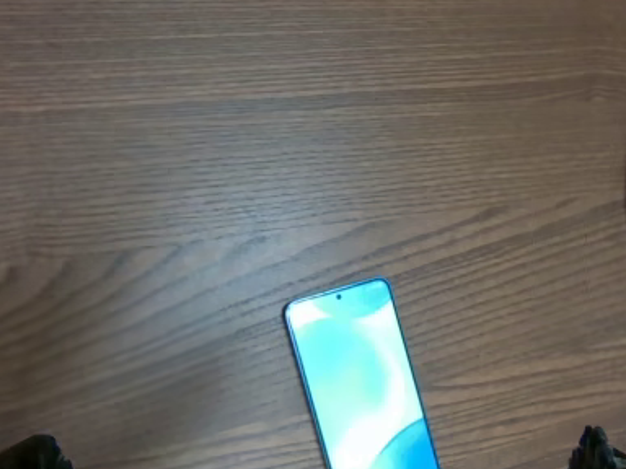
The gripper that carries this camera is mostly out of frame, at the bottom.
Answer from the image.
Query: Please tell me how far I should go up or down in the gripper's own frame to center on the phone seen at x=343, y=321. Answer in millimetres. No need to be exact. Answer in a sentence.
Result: It's 108 mm down.
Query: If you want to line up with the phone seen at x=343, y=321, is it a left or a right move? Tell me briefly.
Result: Going by the photo, right.
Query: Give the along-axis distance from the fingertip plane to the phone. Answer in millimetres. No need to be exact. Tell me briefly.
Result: The phone: 233 mm.
